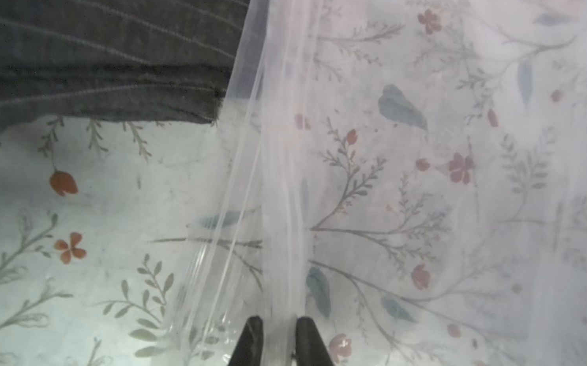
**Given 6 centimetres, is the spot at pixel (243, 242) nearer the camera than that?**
no

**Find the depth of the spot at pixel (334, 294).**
Depth: 0.132 metres.

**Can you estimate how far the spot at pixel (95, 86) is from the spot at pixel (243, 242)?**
Approximately 0.081 metres.

